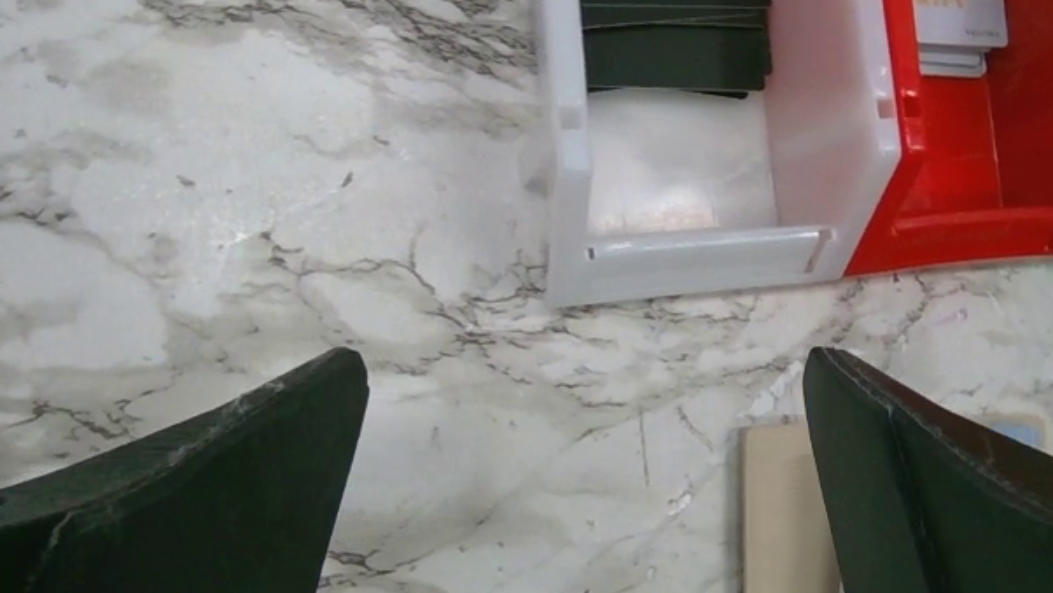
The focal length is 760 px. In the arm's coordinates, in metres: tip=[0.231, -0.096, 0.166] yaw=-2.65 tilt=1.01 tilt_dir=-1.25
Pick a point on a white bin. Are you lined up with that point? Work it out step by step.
White bin: at (718, 191)
Where the gripper would land, going straight down: (497, 362)
Error right in the picture ≈ 0.091 m
Error up in the picture ≈ 0.072 m
Picture right, in the arm's axes = (cos(yaw), sin(yaw)) = (cos(-2.65), sin(-2.65)) = (-0.882, -0.472)
Picture up, in the arm's axes = (-sin(yaw), cos(yaw)) = (0.472, -0.882)
Move = error right × picture right + error up × picture up = 0.091 × (-0.882, -0.472) + 0.072 × (0.472, -0.882) = (-0.046, -0.106) m
Target = tip + move = (0.231, -0.096) + (-0.046, -0.106) = (0.185, -0.202) m
Distance to move = √((-0.046)² + (-0.106)²) = 0.116 m
Lined up (within 0.02 m)? 0.116 ≥ 0.02, so no
